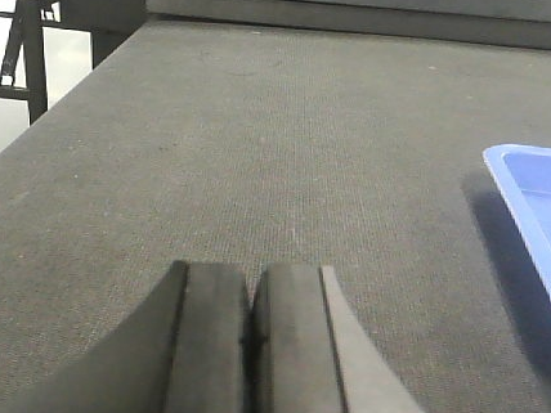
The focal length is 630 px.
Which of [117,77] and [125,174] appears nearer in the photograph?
[125,174]

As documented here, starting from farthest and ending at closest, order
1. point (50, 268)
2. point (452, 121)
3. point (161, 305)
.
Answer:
1. point (452, 121)
2. point (50, 268)
3. point (161, 305)

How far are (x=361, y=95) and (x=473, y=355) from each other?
42.8 cm

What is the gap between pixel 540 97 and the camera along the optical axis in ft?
2.514

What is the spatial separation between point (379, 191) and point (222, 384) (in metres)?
0.428

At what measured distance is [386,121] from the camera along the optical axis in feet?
2.113

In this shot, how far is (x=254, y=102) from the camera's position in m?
0.663

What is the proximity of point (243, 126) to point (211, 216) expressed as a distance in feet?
0.606

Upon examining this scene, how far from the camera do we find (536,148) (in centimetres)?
51.8

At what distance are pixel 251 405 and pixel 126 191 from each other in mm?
390

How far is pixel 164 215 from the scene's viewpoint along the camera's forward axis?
0.427 m

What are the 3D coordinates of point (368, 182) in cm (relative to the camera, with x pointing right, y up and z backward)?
(7.4, 2.0, -51.1)

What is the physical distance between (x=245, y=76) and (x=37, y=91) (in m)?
0.868

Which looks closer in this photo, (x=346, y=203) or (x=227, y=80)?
(x=346, y=203)

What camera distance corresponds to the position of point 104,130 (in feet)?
1.830

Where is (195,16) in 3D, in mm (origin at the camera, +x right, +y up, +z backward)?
(-127, 302, -986)

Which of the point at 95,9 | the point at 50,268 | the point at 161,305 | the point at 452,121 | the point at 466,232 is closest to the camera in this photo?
the point at 161,305

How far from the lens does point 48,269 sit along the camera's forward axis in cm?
35.8

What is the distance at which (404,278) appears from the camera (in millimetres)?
390

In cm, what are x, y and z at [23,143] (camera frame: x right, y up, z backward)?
(-21.1, 5.3, -52.2)

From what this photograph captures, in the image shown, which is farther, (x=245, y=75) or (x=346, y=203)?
(x=245, y=75)

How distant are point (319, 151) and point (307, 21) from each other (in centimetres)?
48.3

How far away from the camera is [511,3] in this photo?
967mm
